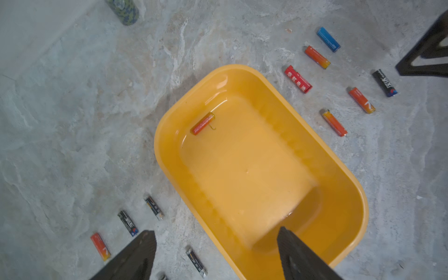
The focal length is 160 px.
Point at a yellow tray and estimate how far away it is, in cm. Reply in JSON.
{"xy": [257, 176], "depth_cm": 23.8}
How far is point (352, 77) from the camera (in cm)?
24.6
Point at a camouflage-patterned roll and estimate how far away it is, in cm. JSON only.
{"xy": [122, 11], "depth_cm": 25.6}
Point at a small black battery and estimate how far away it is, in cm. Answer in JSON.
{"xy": [378, 75], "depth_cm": 23.8}
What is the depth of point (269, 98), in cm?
20.2
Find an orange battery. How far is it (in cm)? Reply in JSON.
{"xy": [311, 53], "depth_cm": 24.5}
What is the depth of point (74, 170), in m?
0.265
